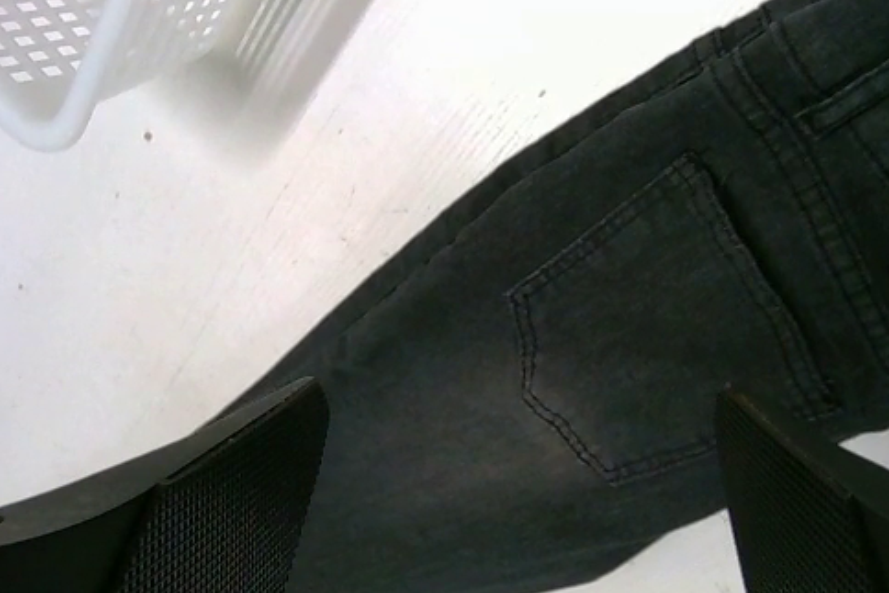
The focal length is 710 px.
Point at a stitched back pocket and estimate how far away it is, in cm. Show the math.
Position in the image: (654, 311)
Endpoints: (585, 234), (710, 446)
Size in pixels = √((710 − 585)² + (446 − 234)²) = 246 px
Real size ≈ 10.8 cm
Depth = focal length × real size ÷ size in pixels = 710 × 10.8 ÷ 246 = 31.2 cm
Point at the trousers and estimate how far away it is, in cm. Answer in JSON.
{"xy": [834, 212], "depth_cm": 25.7}
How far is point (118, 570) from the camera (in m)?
0.077
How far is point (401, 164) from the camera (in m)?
0.369
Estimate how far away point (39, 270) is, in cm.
52.6
